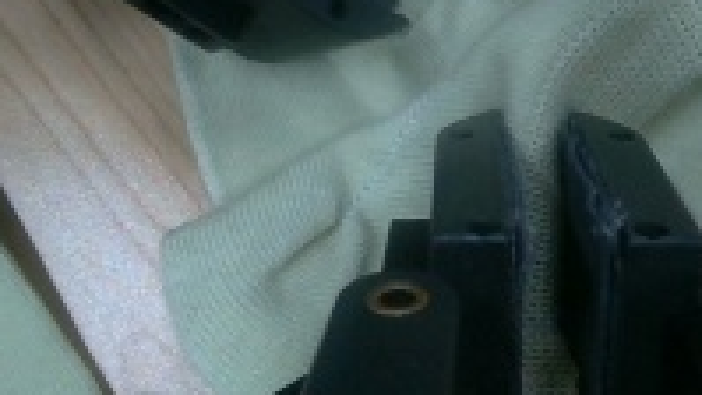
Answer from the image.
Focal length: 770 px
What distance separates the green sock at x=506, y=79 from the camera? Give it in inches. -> 3.5in.
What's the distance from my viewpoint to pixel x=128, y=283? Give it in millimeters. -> 120mm.
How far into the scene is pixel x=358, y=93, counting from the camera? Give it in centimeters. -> 11.4cm.
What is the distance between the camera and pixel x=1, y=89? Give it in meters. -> 0.132m.
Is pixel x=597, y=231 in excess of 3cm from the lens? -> Yes.
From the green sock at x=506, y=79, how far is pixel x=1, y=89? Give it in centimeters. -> 8.5cm.
